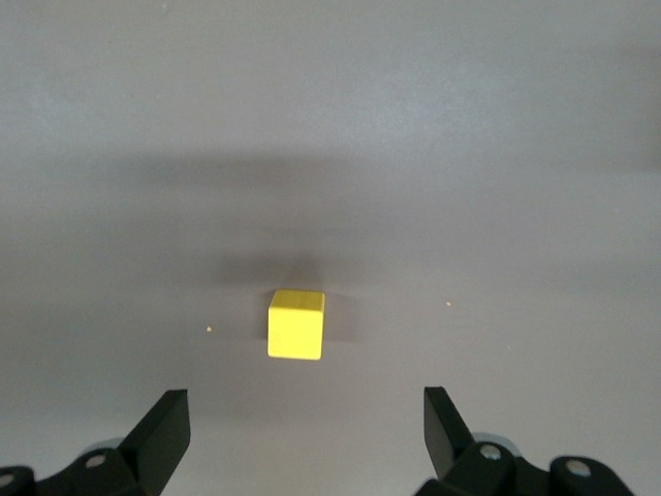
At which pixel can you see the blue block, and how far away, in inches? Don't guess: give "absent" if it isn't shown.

absent

